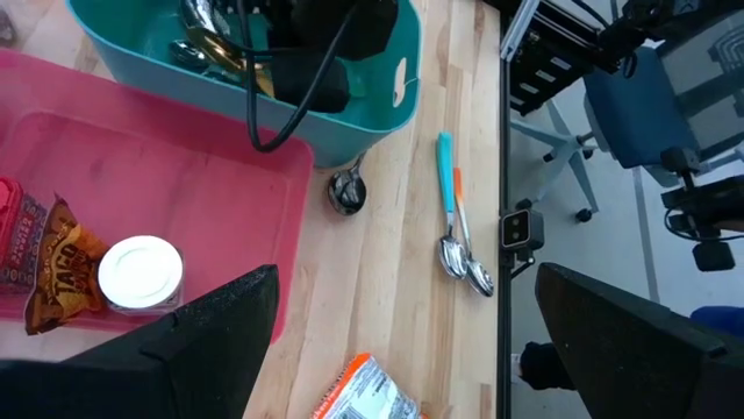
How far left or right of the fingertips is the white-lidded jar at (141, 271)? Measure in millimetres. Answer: Just about 149 millimetres to the left.
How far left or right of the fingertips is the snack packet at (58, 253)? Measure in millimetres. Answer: Just about 196 millimetres to the left.
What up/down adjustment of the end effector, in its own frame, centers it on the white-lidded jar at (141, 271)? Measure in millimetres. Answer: Move 53 millimetres down.
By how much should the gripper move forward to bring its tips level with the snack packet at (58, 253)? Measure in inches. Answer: That'd be 3.9 inches.
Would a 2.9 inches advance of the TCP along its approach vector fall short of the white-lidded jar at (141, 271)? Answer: Yes.
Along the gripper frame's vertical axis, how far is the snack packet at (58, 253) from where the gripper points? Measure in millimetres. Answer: Shift 41 millimetres down.
